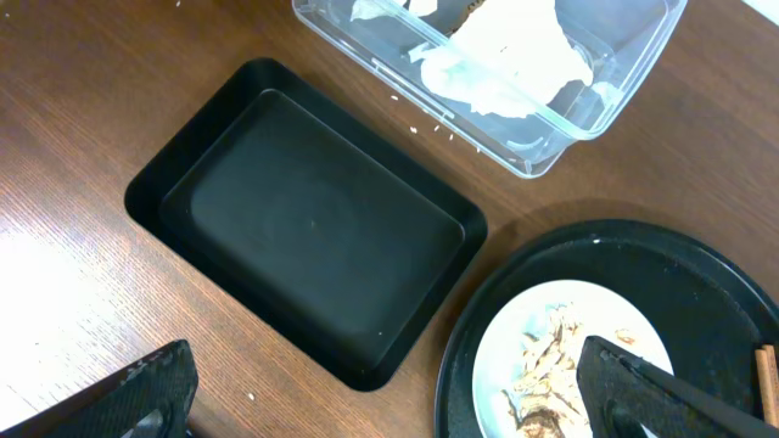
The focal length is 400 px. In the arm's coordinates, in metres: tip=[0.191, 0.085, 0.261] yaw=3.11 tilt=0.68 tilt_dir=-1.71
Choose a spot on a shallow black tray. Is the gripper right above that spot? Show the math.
Shallow black tray: pixel (331, 235)
Spot straight below the gripper: (361, 322)
Error right in the picture ≈ -0.031 m
Error up in the picture ≈ 0.080 m
Picture right, in the arm's axes = (cos(yaw), sin(yaw)) = (cos(3.11), sin(3.11)) = (-1.000, 0.032)
Picture up, in the arm's axes = (-sin(yaw), cos(yaw)) = (-0.032, -1.000)
Move = error right × picture right + error up × picture up = -0.031 × (-1.000, 0.032) + 0.080 × (-0.032, -1.000) = (0.028, -0.081) m
Target = tip + move = (0.191, 0.085) + (0.028, -0.081) = (0.219, 0.004) m
Length of the move = √(0.028² + (-0.081)²) = 0.086 m
Lined up (within 0.02 m)? 0.086 ≥ 0.02, so no
